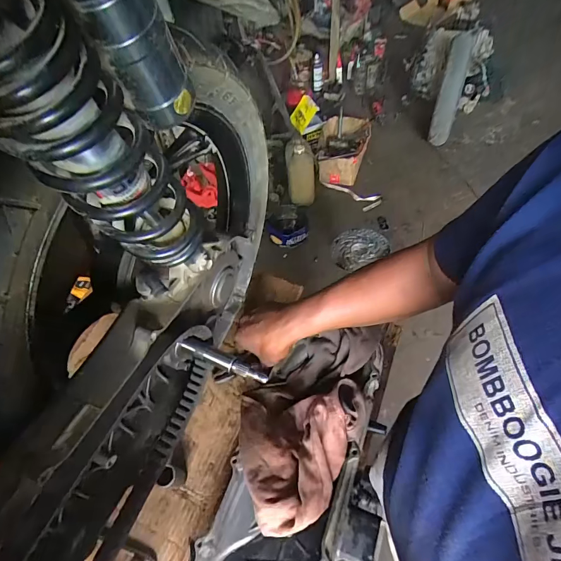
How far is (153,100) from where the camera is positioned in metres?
0.229

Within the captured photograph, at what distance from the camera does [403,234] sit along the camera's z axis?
1675mm

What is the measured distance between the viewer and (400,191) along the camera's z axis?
1902mm

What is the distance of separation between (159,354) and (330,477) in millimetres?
253

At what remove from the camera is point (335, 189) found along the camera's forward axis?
6.275 feet

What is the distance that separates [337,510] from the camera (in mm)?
414

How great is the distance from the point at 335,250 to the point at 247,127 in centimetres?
93.5

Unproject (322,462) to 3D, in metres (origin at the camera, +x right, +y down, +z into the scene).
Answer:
(0.049, 0.210, 0.429)

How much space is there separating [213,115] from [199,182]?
1424 millimetres

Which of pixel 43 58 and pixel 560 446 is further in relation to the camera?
pixel 560 446

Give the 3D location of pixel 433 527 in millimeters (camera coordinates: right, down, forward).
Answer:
(123, 199, 299)

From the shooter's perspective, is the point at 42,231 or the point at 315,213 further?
the point at 315,213

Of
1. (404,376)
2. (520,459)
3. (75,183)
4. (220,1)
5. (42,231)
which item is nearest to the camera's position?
(75,183)

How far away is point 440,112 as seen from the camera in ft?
5.754

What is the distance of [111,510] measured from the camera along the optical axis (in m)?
0.359

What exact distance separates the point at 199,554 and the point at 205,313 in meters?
0.287

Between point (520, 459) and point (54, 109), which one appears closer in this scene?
point (54, 109)

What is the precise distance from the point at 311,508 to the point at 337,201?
151.4cm

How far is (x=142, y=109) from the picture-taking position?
23.1 cm

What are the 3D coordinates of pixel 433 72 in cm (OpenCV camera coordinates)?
(75.4, -102.6, 183.4)

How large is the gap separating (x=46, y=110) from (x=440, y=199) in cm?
200.3

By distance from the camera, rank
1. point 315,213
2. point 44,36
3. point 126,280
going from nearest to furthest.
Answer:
point 44,36 < point 126,280 < point 315,213

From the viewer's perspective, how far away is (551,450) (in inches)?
8.08
